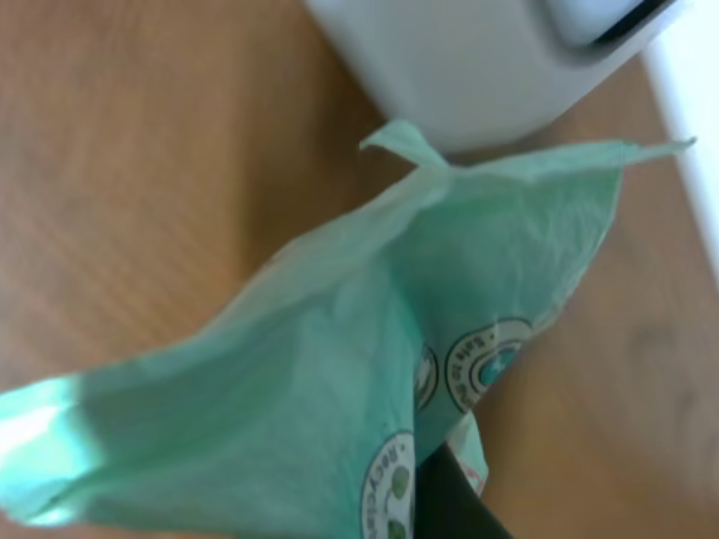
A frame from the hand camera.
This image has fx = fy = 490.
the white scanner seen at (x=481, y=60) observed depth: 20.0 cm
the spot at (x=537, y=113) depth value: 22.3 cm
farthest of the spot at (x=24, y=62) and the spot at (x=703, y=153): the spot at (x=703, y=153)
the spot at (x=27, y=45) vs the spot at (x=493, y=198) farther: the spot at (x=27, y=45)
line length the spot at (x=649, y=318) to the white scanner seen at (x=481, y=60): 20.5 cm
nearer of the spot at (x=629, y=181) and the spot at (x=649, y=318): the spot at (x=629, y=181)
